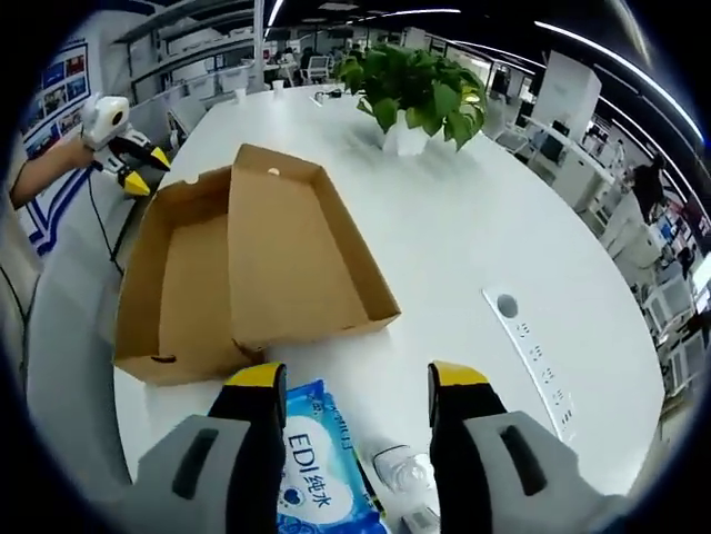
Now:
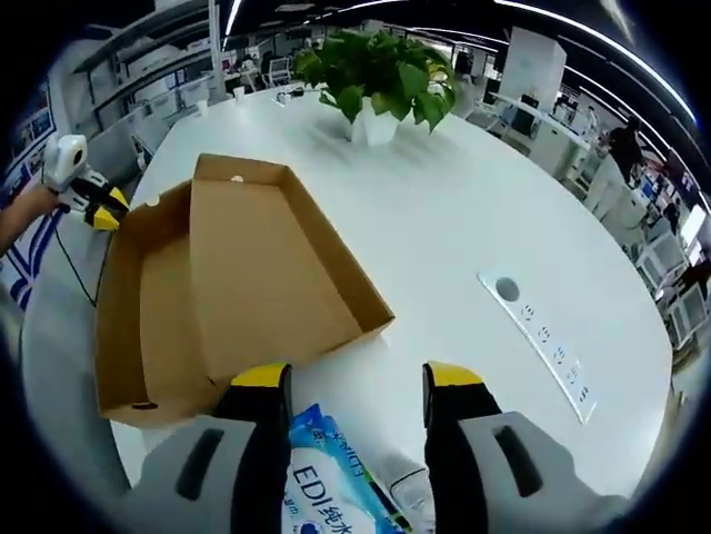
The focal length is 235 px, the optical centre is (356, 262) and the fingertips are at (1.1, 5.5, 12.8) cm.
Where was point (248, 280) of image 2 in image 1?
[277, 263]
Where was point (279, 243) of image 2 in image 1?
[307, 235]
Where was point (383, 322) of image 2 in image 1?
[389, 315]
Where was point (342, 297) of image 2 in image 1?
[356, 288]
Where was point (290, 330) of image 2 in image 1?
[308, 310]
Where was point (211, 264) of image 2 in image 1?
[248, 244]
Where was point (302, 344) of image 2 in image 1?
[317, 323]
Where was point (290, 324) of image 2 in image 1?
[309, 305]
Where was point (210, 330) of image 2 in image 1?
[241, 302]
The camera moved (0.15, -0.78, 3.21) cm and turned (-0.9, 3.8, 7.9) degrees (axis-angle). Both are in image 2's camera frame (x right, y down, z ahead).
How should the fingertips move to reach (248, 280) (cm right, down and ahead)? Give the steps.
Match in image 1: (277, 263)
Lens distortion: too large to triangulate
Depth by eye ≈ 20.1 cm
Right of the camera ≈ -10.1 cm
Down from the camera ≈ 1.7 cm
Offset = (right, down, depth) - fingertips = (-10.1, 1.7, 20.1) - (1.1, 5.5, 12.8) = (-11.2, -3.8, 7.3) cm
Is that point where the fingertips would close? no
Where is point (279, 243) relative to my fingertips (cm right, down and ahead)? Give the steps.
Match in image 1: (307, 235)
Lens distortion: small
With the camera's turn undone = (307, 235) rotated by (0.9, -3.8, -7.9) degrees = (287, 239)
Shift in x = 287 - 279 = 8 px, too small to triangulate
Depth by eye ≈ 26.6 cm
Right of the camera ≈ -9.1 cm
Down from the camera ≈ -2.3 cm
Offset = (right, down, depth) - fingertips = (-9.1, -2.3, 26.6) - (1.1, 5.5, 12.8) = (-10.2, -7.8, 13.8) cm
Is that point where the fingertips would close? no
